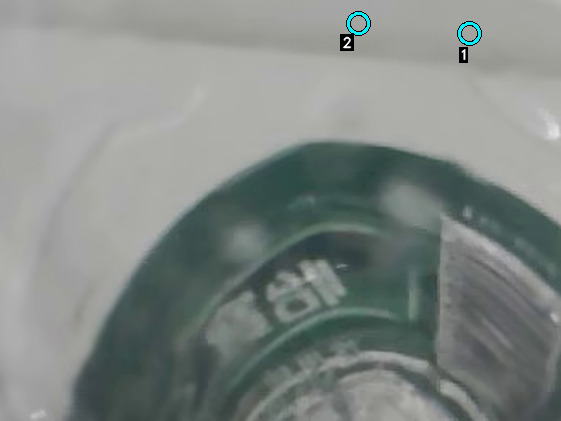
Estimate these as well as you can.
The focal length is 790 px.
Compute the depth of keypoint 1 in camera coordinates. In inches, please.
18.1 in
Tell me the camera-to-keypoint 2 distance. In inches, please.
18.7 in
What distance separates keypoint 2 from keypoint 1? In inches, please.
2.6 in
